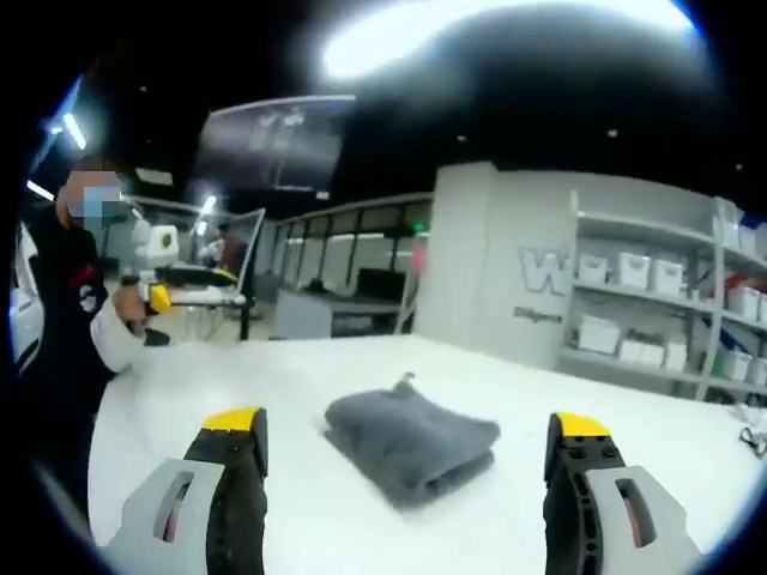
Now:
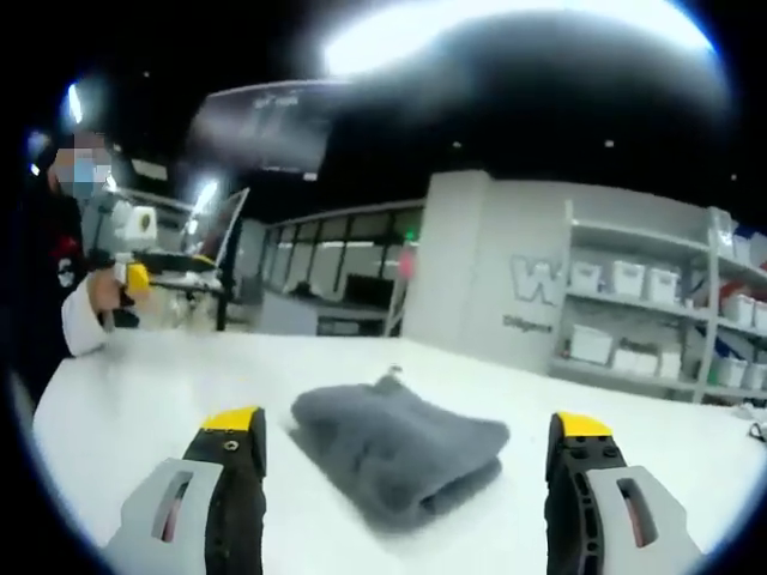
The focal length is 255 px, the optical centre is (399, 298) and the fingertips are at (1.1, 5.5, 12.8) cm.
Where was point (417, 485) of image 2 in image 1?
[424, 471]
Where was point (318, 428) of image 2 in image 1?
[349, 430]
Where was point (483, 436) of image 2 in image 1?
[478, 433]
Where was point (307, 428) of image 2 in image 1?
[340, 430]
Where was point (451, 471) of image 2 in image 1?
[451, 460]
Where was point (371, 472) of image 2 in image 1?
[392, 462]
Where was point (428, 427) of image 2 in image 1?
[434, 425]
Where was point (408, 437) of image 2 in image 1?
[419, 435]
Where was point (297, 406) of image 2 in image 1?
[330, 413]
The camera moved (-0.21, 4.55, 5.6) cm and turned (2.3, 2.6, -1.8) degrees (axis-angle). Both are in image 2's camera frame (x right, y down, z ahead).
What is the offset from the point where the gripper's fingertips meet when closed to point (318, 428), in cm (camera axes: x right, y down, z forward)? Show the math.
Match in image 1: (349, 430)
Lens distortion: too large to triangulate
Estimated depth ≈ 21.7 cm
Right of the camera ≈ -8.0 cm
Down from the camera ≈ 12.7 cm
Offset = (right, down, depth) - fingertips = (-8.0, 12.7, 21.7) - (1.1, 5.5, 12.8) = (-9.1, 7.2, 8.9) cm
Is that point where the fingertips would close? no
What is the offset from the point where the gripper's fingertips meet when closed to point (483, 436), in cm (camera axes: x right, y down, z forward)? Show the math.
Match in image 1: (478, 433)
Lens distortion: significant, but it mostly cancels in the depth
Corrected for the turn = (478, 433) rotated by (-2.3, -2.6, 1.8) degrees = (463, 447)
Shift in x = 463 - 483 = -20 px
Pixels from centre = 463 - 399 = 64 px
Depth = (focal length * move right - pixels from centre * move ahead) / shift = (255 * (-0.21) - 64 * 5.6) / (-20) = (-53.55 - 358.4) / (-20) = -411.95 / (-20) = 20.6 cm
Right of the camera ≈ 7.9 cm
Down from the camera ≈ 13.1 cm
Offset = (right, down, depth) - fingertips = (7.9, 13.1, 20.6) - (1.1, 5.5, 12.8) = (6.8, 7.6, 7.8) cm
Is that point where the fingertips would close? no
